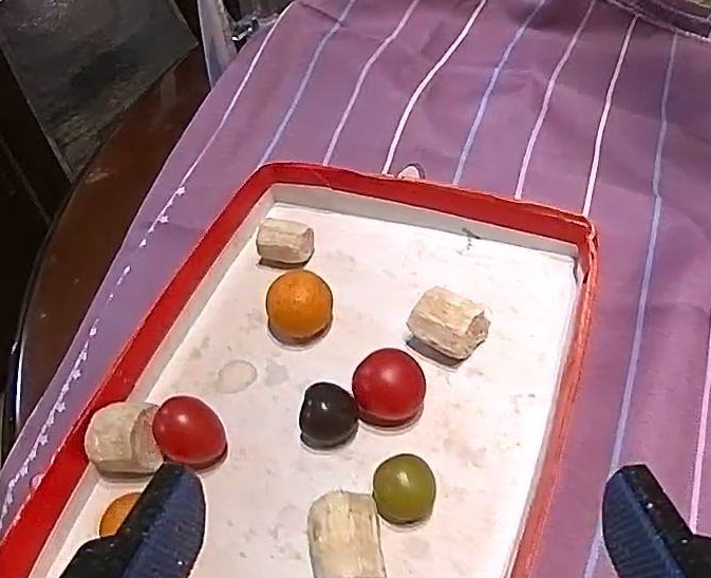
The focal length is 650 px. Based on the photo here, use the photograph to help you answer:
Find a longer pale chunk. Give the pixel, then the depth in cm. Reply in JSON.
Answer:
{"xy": [345, 541], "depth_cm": 23.1}

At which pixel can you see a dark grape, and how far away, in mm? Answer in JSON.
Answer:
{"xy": [328, 414], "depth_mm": 279}

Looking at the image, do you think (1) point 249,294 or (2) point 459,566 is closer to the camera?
(2) point 459,566

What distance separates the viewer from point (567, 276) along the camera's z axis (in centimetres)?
33.7

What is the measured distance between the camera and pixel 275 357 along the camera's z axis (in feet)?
1.067

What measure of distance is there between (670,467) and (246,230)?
0.877 ft

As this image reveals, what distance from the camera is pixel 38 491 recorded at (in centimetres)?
25.8

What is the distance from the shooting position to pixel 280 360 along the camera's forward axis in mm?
323

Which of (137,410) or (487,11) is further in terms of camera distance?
(487,11)

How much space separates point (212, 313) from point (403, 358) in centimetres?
12.2

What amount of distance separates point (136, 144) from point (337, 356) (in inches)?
13.09

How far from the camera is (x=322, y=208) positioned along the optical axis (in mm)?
395

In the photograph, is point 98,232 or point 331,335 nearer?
point 331,335

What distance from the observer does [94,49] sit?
2.259 feet

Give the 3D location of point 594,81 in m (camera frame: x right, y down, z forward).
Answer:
(0.181, -0.160, 0.455)

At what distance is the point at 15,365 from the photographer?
1.284ft

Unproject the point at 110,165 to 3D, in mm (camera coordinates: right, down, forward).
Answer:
(-213, -106, 527)

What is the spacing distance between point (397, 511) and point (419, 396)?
0.178ft

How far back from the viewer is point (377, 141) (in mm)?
417

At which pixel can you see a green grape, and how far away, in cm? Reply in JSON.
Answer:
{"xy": [404, 488], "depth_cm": 24.9}

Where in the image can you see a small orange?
(116, 515)

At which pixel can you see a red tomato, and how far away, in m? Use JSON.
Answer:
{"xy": [187, 430], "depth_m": 0.275}

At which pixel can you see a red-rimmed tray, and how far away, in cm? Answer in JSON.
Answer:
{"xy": [576, 330], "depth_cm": 28.9}
